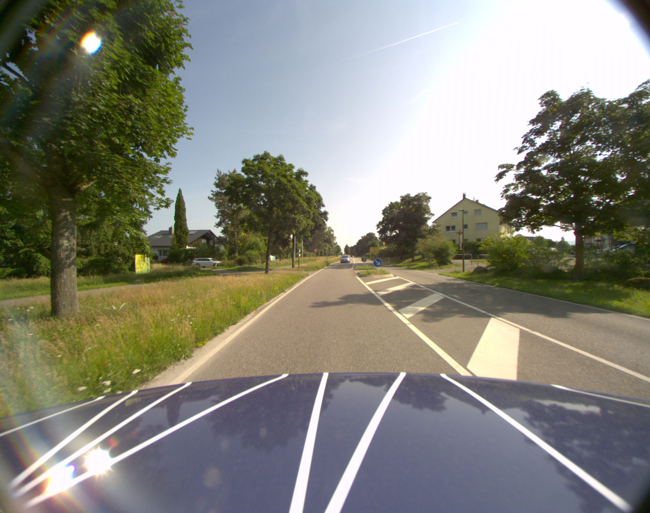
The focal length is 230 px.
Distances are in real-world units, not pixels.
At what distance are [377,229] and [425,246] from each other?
16.9 metres

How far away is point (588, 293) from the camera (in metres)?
8.62

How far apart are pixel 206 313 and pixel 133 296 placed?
3.46 m

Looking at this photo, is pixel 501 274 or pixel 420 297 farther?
pixel 501 274

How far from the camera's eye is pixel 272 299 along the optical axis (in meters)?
8.67

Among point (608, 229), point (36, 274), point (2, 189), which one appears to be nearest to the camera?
point (2, 189)

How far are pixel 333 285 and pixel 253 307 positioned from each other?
627cm

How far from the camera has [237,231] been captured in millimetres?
36732

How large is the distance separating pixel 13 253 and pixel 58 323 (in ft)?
49.1

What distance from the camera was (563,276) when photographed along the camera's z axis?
37.1ft

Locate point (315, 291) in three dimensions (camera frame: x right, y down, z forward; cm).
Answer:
(-52, 152, 1063)

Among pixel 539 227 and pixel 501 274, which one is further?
pixel 501 274

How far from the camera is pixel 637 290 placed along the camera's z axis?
822cm

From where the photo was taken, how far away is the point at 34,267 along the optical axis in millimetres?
12161

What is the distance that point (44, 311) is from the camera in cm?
573

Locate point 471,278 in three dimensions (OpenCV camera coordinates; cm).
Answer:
(909, 122, 1431)

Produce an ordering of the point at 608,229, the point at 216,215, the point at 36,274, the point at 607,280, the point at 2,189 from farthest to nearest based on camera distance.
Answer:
the point at 216,215, the point at 36,274, the point at 607,280, the point at 608,229, the point at 2,189

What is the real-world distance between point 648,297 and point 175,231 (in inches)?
2021

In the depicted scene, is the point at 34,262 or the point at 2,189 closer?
the point at 2,189

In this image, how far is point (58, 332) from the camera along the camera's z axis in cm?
437

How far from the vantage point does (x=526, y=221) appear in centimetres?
1242

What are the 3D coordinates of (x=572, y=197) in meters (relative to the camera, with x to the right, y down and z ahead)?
(11.10, -2.79, 10.28)

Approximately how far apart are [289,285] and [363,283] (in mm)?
4065
